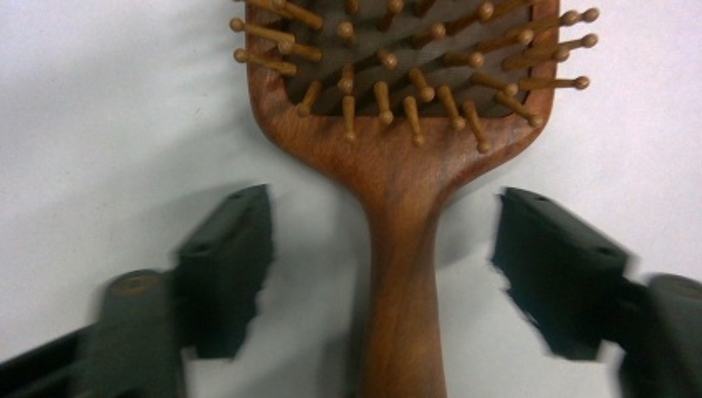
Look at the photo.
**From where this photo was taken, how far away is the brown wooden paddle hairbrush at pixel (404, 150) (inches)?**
3.4 in from the camera.

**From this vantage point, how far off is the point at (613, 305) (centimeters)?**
6.4 cm or so.

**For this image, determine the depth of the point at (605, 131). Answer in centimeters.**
It's about 11.7 cm away.

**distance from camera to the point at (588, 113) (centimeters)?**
About 11.6 cm.

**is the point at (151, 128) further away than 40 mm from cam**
yes

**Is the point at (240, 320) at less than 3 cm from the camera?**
no

